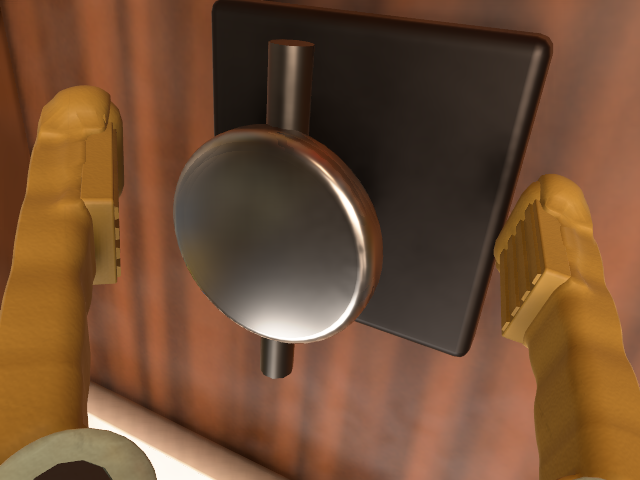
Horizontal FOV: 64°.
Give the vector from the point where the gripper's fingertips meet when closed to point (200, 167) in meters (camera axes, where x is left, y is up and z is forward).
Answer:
(0.036, 0.005, 0.011)

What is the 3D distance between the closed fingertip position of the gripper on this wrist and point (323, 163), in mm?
6

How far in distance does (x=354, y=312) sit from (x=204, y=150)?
0.203ft

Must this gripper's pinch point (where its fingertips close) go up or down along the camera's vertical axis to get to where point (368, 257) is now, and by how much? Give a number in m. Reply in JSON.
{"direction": "down", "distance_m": 0.021}

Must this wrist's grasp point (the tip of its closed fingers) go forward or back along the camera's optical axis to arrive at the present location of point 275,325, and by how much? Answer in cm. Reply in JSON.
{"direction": "forward", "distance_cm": 2.3}

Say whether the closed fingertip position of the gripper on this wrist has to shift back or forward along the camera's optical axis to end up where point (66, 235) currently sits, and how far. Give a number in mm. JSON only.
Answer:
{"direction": "back", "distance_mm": 50}

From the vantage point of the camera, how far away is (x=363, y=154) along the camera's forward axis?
183 millimetres

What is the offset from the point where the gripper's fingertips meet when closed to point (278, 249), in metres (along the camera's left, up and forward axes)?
(0.013, -0.019, 0.010)

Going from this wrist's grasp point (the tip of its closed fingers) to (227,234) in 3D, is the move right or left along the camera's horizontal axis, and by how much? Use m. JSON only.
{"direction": "left", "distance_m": 0.029}

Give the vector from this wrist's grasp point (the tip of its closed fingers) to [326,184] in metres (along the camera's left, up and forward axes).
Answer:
(0.000, -0.002, -0.005)

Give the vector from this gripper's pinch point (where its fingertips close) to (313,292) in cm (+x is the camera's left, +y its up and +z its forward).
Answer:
(0.3, -3.1, 1.1)

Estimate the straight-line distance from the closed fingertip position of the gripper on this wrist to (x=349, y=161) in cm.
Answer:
5.4

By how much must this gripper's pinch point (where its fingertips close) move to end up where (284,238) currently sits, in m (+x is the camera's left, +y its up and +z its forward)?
(0.011, -0.016, 0.008)

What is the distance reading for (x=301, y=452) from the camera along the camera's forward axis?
0.298 meters

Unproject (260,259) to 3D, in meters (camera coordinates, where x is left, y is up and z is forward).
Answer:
(0.017, -0.006, 0.149)

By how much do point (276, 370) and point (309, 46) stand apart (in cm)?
10.6

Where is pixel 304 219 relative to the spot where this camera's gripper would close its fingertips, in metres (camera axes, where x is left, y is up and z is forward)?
(0.006, -0.010, 0.002)

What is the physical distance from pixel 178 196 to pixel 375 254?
0.063m

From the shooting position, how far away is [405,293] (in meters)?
0.199

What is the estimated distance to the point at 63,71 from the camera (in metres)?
0.260
